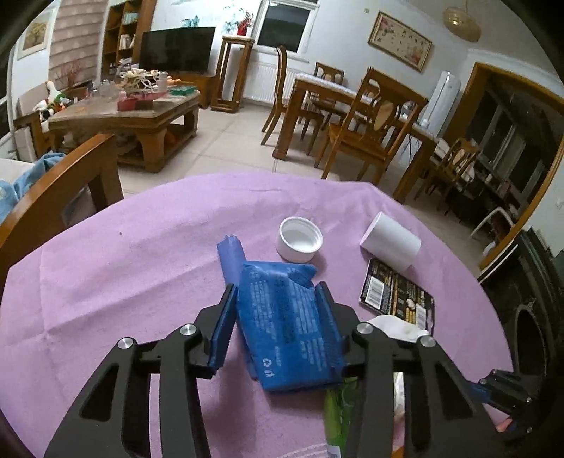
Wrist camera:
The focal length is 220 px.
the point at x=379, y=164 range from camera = 1426 millimetres
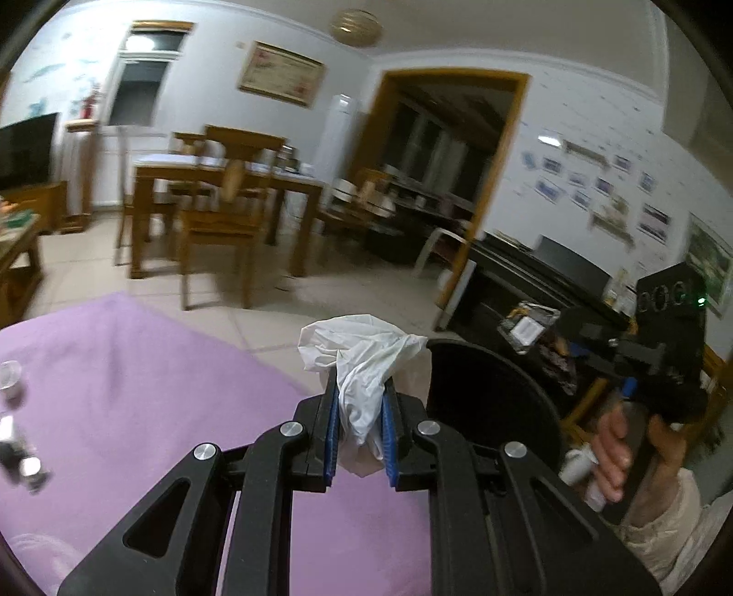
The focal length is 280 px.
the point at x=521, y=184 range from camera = 2032 millimetres
